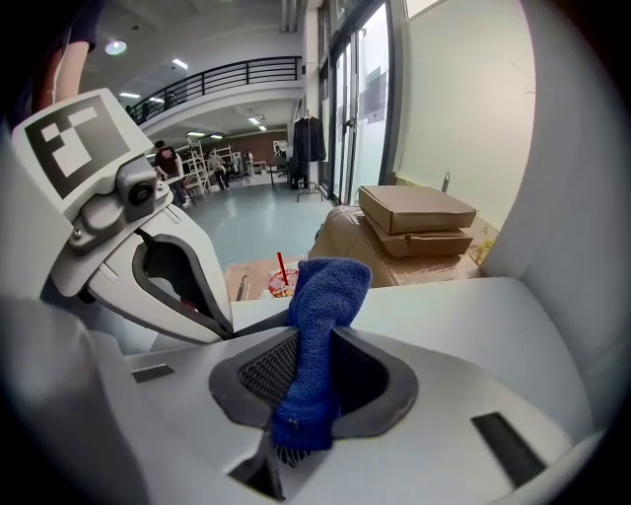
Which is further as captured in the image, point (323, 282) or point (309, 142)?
point (309, 142)

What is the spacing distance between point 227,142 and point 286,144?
1.953 metres

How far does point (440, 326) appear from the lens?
11.9 cm

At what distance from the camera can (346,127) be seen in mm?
1462

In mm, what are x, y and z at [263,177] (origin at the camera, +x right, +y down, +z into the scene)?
(-1536, -2231, 3982)

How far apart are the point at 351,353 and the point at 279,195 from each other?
3382mm

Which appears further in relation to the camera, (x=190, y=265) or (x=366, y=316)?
(x=366, y=316)

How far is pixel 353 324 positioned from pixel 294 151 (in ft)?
9.981

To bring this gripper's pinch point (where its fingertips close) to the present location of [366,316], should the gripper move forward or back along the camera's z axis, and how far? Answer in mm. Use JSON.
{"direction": "forward", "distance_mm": 31}

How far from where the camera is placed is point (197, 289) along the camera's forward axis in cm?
9.3

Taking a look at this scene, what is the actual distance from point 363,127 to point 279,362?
1.848 m

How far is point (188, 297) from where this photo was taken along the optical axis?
0.314ft

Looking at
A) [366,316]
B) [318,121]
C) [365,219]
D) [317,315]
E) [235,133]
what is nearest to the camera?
[317,315]

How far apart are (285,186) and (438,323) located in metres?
4.057

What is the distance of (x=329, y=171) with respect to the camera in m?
2.407

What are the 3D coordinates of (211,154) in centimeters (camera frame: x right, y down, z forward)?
(-318.5, -300.5, 350.4)

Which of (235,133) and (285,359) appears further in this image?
(235,133)

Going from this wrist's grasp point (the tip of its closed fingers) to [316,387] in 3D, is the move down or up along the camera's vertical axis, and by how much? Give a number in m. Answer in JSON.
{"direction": "down", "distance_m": 0.033}

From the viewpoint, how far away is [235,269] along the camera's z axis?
59.3cm

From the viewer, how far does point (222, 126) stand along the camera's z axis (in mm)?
3229

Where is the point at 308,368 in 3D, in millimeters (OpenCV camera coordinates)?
(-5, 75, 82)

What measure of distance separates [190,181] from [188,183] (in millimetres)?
83

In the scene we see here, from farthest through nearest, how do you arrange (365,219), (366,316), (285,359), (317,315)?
1. (365,219)
2. (366,316)
3. (317,315)
4. (285,359)

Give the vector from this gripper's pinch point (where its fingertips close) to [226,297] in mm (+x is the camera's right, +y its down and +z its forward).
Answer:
(-67, -16, 4)

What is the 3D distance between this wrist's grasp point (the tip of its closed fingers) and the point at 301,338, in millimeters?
14

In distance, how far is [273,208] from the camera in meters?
2.538

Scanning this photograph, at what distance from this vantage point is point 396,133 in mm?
811
